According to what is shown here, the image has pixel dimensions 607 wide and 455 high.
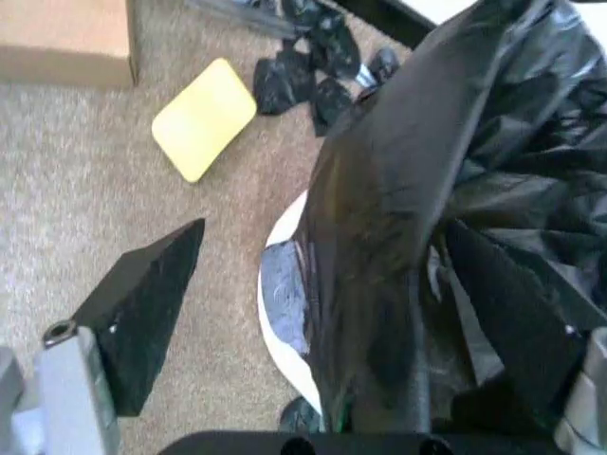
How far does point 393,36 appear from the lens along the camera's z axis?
20.19 inches

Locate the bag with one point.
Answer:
(445, 190)

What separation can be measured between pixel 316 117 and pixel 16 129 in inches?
13.47

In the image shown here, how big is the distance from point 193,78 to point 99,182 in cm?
14.4

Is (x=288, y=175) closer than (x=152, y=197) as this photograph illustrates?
No

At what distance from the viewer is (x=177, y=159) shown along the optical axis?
1.142ft

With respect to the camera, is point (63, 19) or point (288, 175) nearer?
point (63, 19)

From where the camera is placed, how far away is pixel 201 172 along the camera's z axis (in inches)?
14.10

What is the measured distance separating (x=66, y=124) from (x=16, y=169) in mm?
56

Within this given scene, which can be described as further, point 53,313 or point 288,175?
point 288,175

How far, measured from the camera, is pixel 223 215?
38.3 centimetres

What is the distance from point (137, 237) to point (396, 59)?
0.442 meters

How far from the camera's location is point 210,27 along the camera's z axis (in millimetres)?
394

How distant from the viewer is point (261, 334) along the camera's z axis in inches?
15.26

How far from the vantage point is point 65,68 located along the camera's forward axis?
0.998ft

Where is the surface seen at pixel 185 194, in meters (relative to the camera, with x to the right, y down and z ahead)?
(-0.139, -0.033, 0.367)

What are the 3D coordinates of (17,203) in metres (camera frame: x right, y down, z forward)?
(-0.282, -0.021, 0.302)

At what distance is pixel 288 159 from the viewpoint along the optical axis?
426mm
